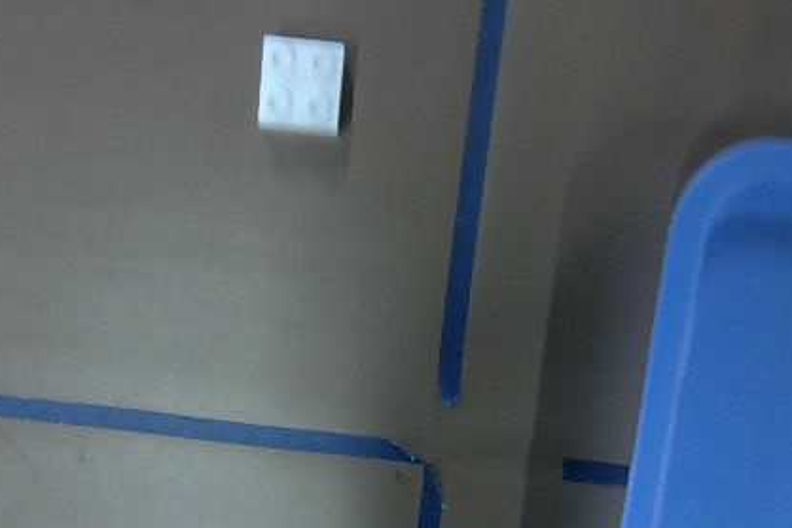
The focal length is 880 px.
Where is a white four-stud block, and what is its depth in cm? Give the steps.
Position in the image: (302, 70)
Edges: (297, 131), (305, 39)
Size in pixels = sqrt((305 - 297)^2 + (131 - 39)^2) = 92 px
Actual size ≈ 3.7 cm
Distance = focal length * actual size / size in pixels = 880 * 3.7 / 92 = 35.4 cm
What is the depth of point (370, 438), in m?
0.390
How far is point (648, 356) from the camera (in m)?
0.379
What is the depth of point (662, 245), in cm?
37.0
